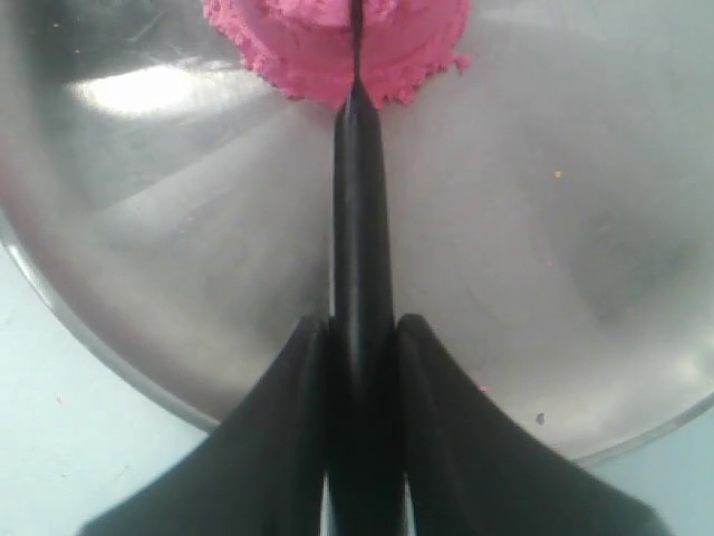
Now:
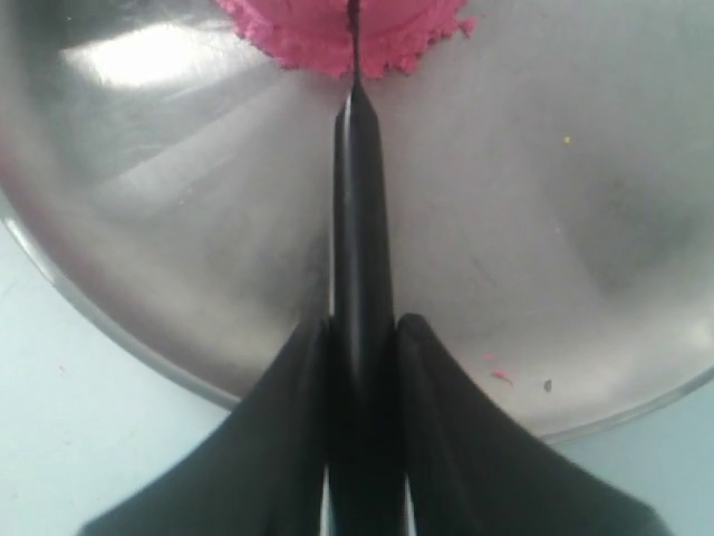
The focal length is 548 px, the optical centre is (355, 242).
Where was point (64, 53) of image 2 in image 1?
[68, 88]
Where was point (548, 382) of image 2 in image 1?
[540, 415]
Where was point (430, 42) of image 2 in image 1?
[427, 76]
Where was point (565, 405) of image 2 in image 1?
[560, 439]
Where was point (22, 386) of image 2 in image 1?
[19, 416]
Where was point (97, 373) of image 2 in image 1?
[94, 403]
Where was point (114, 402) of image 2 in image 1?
[110, 433]
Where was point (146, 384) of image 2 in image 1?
[142, 415]
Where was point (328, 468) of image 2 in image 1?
on the gripper
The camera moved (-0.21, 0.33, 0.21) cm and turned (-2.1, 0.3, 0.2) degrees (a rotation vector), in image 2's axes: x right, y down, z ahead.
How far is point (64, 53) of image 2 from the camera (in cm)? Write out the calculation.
Match in image 1: (68, 88)
Lens distortion: small
Without the rotation = (68, 88) rotated by (2.1, -0.3, -0.2) degrees = (61, 67)
Disparity in y = 67 − 53 = 14 px
Pixels from centre = 67 − 242 = -175 px
Depth = (focal length × move down − pixels from centre × move ahead) ÷ disparity = (548 × 0.33 − (-175) × 0.21) ÷ 14 = (180.84 − (-36.75)) ÷ 14 = 217.59 ÷ 14 = 15.5 cm
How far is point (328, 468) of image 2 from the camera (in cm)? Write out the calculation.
Match in image 1: it moves with the camera, so can't triangulate
Depth ≈ 6.8 cm
